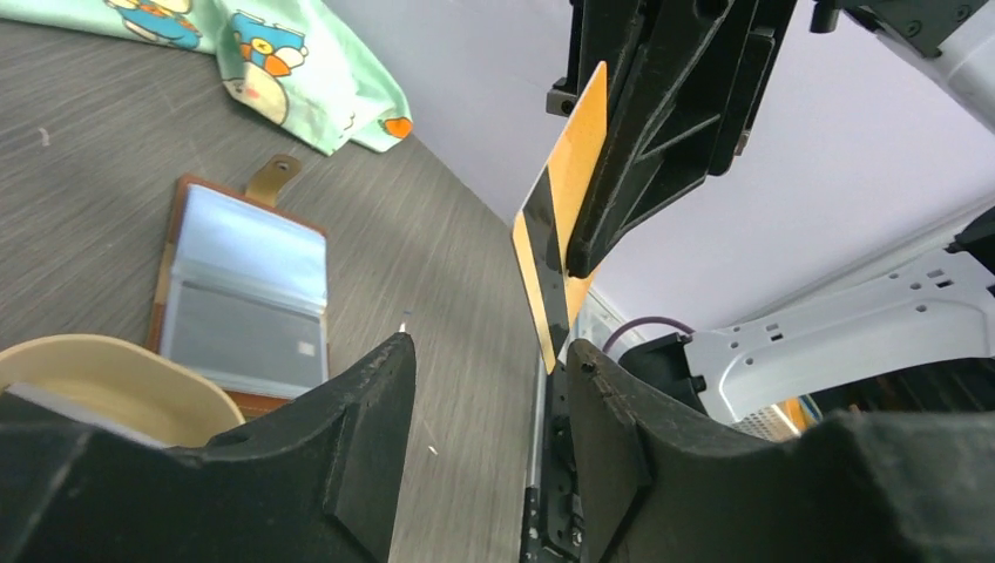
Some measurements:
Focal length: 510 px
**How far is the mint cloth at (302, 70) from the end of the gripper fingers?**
36.0cm.

